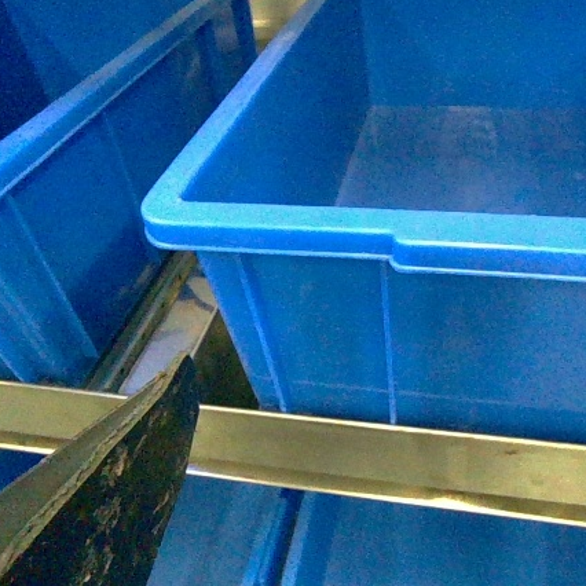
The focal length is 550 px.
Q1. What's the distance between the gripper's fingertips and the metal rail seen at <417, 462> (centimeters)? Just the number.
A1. 23.3

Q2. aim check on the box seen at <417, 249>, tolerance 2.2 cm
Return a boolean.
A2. False

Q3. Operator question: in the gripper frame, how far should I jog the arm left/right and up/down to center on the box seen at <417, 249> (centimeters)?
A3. 0.8 to the right, 3.1 down

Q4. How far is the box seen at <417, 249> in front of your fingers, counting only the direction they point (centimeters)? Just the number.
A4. 10.9

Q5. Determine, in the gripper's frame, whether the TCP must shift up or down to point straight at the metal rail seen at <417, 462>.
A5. down

